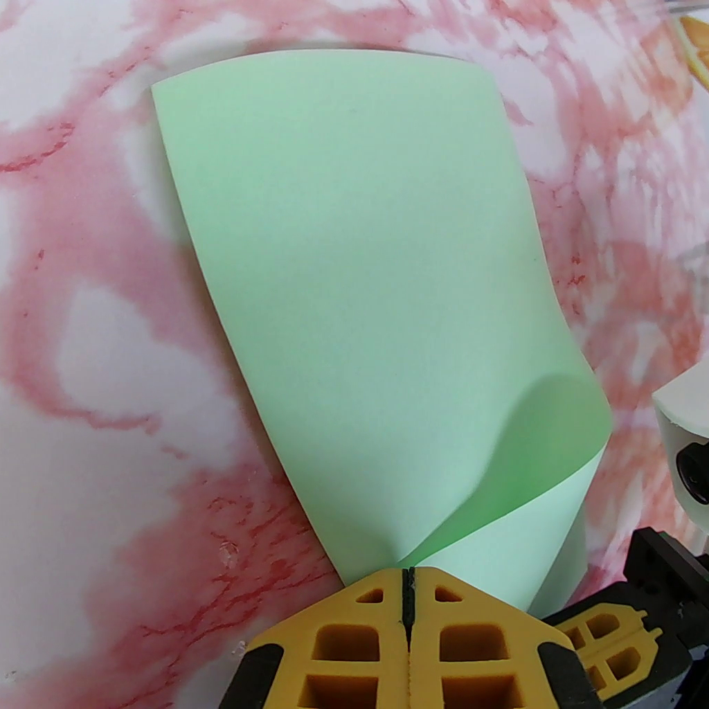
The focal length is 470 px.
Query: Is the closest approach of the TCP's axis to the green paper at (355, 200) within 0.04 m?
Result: no
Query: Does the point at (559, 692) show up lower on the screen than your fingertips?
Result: yes
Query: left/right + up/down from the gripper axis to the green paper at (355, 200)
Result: left by 0.003 m / up by 0.071 m
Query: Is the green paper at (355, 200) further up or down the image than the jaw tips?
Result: up
